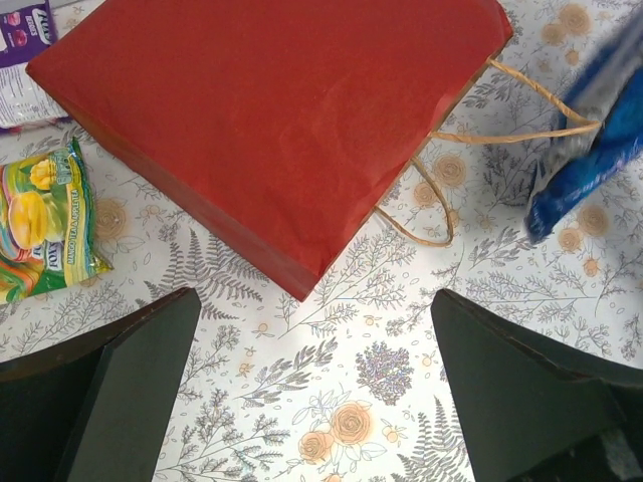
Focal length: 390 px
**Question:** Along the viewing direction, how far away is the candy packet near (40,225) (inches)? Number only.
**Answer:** 13.5

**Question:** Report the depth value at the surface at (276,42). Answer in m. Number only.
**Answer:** 0.258

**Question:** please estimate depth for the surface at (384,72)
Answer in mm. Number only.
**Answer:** 247

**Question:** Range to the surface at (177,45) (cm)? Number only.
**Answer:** 26.5

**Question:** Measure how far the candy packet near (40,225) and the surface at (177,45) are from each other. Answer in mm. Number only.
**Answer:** 208

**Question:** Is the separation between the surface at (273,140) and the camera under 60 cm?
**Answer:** yes

